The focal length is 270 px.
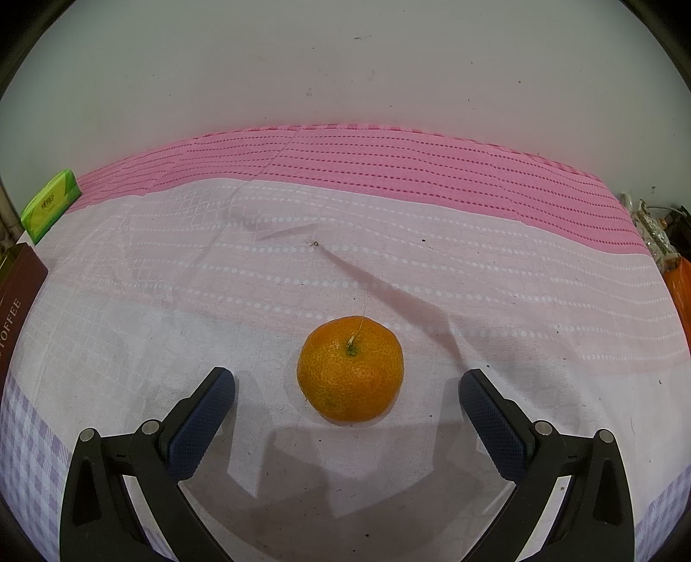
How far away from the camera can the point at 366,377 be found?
0.09 m

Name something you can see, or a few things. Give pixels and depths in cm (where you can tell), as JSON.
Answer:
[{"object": "orange", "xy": [351, 369], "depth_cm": 9.0}, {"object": "brown toffee box", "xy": [17, 285]}]

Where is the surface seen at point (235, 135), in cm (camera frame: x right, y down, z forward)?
(-14.3, -20.4, 28.2)

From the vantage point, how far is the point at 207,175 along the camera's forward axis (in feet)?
0.73

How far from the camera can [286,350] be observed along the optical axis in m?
0.12

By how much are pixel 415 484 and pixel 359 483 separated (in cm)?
2.2

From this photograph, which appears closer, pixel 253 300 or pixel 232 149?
pixel 253 300

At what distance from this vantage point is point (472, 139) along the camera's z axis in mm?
269

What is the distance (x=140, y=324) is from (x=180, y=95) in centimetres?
34.4

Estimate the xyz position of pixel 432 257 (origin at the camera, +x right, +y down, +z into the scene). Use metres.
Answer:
(0.053, -0.022, 0.155)

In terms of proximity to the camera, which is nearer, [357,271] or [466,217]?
[357,271]

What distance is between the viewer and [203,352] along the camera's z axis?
0.381ft

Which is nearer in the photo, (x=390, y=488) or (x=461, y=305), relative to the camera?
(x=390, y=488)

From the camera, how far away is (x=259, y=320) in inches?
5.00

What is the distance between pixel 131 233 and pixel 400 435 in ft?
0.84

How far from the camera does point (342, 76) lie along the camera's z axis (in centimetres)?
23.6

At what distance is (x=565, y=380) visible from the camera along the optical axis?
0.10m

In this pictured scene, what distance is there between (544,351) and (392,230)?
12.1 cm
